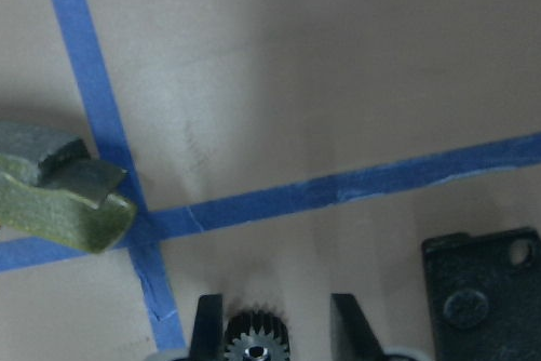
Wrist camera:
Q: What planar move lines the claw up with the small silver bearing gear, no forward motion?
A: left 0.6cm / down 0.6cm
